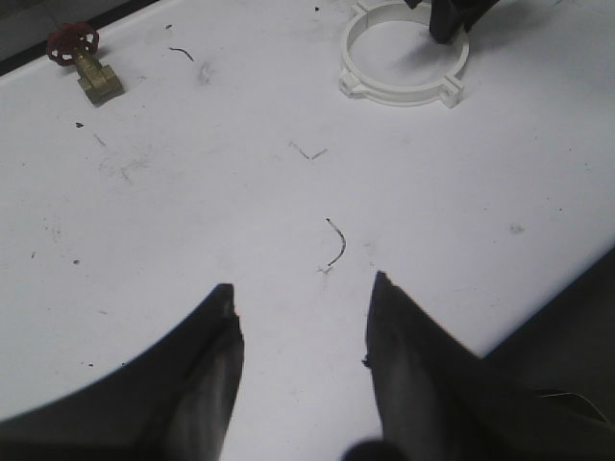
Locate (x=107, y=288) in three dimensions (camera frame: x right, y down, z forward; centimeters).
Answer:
(-15.6, 6.2, 36.7)

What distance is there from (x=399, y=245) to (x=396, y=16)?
261mm

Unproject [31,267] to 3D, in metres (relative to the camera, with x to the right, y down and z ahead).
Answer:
(-0.221, 0.047, 0.380)

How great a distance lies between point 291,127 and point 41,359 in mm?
272

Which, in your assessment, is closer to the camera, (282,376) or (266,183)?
(282,376)

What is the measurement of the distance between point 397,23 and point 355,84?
0.108 metres

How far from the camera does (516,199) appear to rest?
0.386 m

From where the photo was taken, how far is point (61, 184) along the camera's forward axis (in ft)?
1.373

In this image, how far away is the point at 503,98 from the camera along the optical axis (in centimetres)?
43.9

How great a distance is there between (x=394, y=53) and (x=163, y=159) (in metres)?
0.249

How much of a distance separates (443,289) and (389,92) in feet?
0.614

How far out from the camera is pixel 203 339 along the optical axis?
3.55 inches

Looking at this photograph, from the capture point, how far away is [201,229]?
38.9 cm

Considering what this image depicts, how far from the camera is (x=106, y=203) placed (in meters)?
0.406

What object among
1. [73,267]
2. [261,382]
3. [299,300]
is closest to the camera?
[261,382]

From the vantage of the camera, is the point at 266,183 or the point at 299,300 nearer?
the point at 299,300

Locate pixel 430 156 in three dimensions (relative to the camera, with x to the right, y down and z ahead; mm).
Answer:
(106, -46, 412)

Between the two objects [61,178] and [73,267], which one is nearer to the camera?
[73,267]

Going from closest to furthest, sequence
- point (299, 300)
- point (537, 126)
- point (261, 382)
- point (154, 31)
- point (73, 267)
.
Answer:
1. point (261, 382)
2. point (299, 300)
3. point (73, 267)
4. point (537, 126)
5. point (154, 31)

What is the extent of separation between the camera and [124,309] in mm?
358

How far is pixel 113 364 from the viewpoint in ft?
1.110

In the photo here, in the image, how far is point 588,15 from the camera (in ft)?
1.593

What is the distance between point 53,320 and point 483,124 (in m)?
0.390
